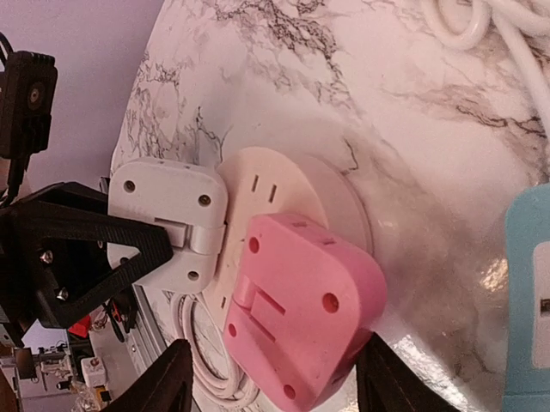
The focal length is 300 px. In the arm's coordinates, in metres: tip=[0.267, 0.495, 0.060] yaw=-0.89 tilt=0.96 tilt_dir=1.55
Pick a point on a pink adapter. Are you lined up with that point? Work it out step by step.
Pink adapter: at (308, 300)
Where the gripper would land, going straight down: (272, 353)
Offset right in the image ≈ 0.017 m
Offset up in the image ≈ 0.022 m
Image right, in the arm's axes = (cos(yaw), sin(yaw)) = (cos(-0.89), sin(-0.89)) = (0.629, -0.777)
Image up, in the arm's axes = (-sin(yaw), cos(yaw)) = (0.777, 0.629)
Move = offset right × image right + offset up × image up = 0.017 × (0.629, -0.777) + 0.022 × (0.777, 0.629) = (0.028, 0.001) m
New position = tip + move = (0.267, 0.495) + (0.028, 0.001) = (0.295, 0.496) m
Length of the move = √(0.028² + 0.001²) = 0.028 m
Lined up (within 0.02 m)? 0.028 ≥ 0.02, so no
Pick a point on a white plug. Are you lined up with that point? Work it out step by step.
White plug: at (178, 196)
Where the gripper would land, going straight down: (272, 353)
Offset right in the image ≈ -0.050 m
Offset up in the image ≈ 0.059 m
Image right, in the arm's axes = (cos(yaw), sin(yaw)) = (cos(-0.89), sin(-0.89)) = (0.629, -0.777)
Image up, in the arm's axes = (-sin(yaw), cos(yaw)) = (0.777, 0.629)
Move = offset right × image right + offset up × image up = -0.050 × (0.629, -0.777) + 0.059 × (0.777, 0.629) = (0.014, 0.076) m
New position = tip + move = (0.267, 0.495) + (0.014, 0.076) = (0.281, 0.571) m
Length of the move = √(0.014² + 0.076²) = 0.077 m
Lined up (within 0.02 m)? 0.077 ≥ 0.02, so no
